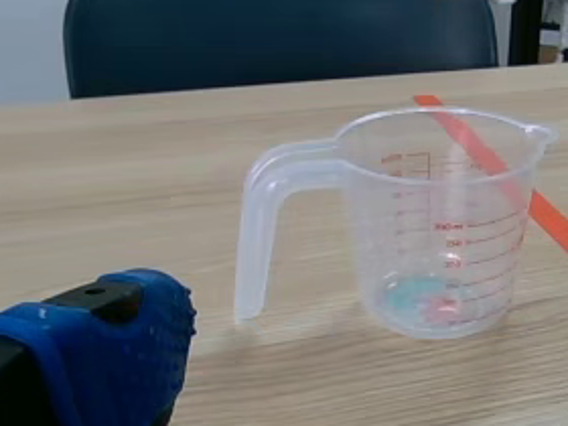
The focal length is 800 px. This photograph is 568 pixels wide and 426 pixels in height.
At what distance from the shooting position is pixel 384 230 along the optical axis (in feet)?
1.11

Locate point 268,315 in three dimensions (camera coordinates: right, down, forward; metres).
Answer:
(-0.007, 0.050, 0.396)

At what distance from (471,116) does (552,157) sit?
208 millimetres

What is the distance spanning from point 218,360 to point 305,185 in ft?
0.29

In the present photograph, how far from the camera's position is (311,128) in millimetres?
633

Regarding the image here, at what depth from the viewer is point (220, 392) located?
343 millimetres

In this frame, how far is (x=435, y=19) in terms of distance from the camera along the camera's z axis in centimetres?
87.9

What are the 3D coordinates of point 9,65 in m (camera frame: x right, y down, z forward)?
(-0.476, -0.253, 1.572)

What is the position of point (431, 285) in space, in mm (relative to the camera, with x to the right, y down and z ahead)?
(64, 31, 344)

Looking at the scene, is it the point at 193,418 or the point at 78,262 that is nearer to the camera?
the point at 193,418

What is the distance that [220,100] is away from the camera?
0.70 m

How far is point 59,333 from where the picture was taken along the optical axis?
0.299 feet

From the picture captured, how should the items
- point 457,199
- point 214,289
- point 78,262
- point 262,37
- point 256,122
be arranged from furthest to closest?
point 262,37 > point 256,122 > point 78,262 > point 214,289 > point 457,199

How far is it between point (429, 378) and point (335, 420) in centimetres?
4.9

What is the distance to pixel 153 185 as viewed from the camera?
0.55m

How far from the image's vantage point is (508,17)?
219.3 centimetres

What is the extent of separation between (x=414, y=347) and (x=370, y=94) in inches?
14.92

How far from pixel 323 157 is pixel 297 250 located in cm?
10.5

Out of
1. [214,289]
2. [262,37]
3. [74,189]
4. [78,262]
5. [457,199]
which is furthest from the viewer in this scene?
[262,37]

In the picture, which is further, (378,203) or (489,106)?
(489,106)

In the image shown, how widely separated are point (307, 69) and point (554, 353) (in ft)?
1.92

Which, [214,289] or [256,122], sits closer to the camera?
[214,289]

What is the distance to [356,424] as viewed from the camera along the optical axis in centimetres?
31.7
